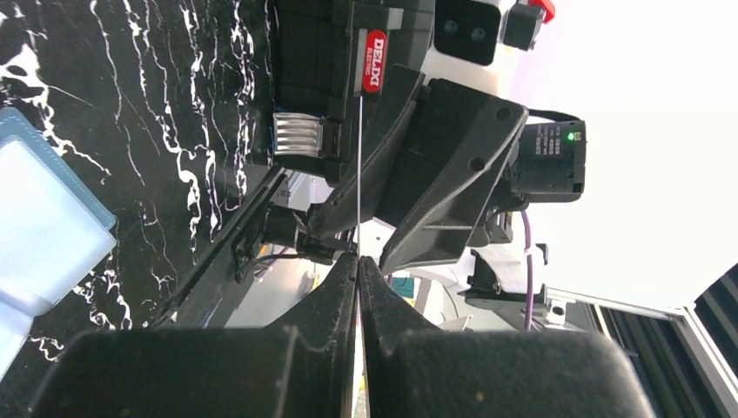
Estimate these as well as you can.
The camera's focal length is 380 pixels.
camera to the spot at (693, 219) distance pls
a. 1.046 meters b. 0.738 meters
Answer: b. 0.738 meters
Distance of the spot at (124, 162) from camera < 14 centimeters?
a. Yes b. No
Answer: b. No
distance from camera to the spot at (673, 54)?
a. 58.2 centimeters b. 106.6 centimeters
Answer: a. 58.2 centimeters
